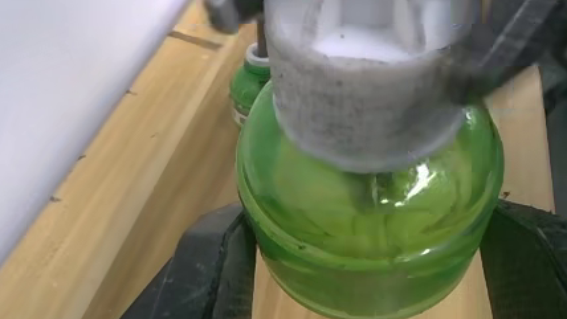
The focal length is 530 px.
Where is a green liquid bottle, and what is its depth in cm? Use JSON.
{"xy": [366, 217], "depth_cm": 7.3}
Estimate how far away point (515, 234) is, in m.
0.078
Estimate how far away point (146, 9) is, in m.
0.387
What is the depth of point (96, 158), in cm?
32.3
